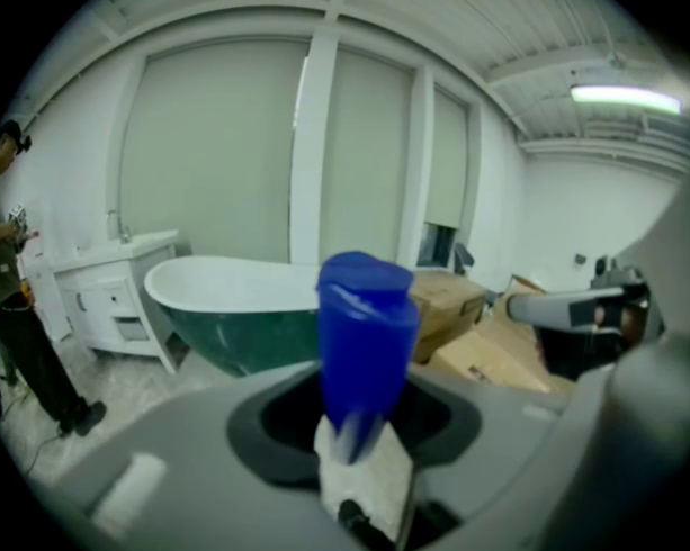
- sensor-to-pixel column 423, row 199 distance: 128 cm.
- pixel column 227, row 330/pixel column 363, row 161 closer to camera: Pixel column 227, row 330.
- the tub seen at column 243, row 310 distance to camera: 51 cm.
- line length pixel column 363, row 161 to the tub seen at column 243, row 310: 133 cm.
- direct distance pixel column 325, row 236–pixel column 274, row 267: 47 cm.
